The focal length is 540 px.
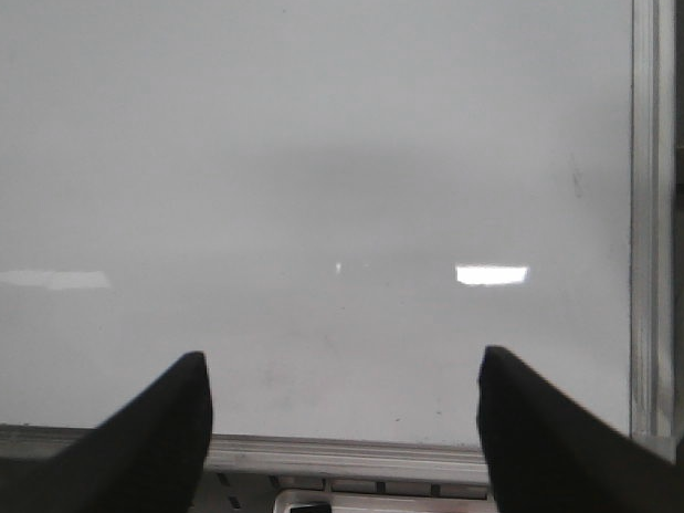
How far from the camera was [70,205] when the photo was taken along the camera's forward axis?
304 millimetres

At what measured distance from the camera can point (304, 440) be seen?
0.950ft

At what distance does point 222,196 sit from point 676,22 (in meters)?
0.25

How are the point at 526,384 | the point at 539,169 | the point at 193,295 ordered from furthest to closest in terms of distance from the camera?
the point at 193,295 > the point at 539,169 > the point at 526,384

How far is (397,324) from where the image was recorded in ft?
0.93

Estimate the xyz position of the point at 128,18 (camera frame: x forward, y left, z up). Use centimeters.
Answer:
(29.7, 11.7, 13.1)

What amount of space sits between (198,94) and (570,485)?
0.892 ft

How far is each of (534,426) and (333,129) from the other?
0.22 m

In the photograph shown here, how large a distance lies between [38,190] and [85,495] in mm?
285

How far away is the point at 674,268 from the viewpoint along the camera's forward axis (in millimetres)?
267

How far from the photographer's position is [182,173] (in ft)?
0.97

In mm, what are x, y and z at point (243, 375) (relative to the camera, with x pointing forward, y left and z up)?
(294, 53, -64)

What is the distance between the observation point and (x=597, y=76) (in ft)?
0.89

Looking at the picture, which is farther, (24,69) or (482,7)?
(24,69)

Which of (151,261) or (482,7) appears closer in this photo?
(482,7)

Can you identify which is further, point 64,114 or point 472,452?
point 64,114

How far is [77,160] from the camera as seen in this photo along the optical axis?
0.994ft

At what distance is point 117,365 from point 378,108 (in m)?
0.20

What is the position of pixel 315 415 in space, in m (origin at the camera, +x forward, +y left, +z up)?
(0.290, 0.014, -0.084)

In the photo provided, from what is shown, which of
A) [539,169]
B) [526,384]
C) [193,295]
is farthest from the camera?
[193,295]

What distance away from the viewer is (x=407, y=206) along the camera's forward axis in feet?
0.92

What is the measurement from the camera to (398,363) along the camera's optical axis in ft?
0.93
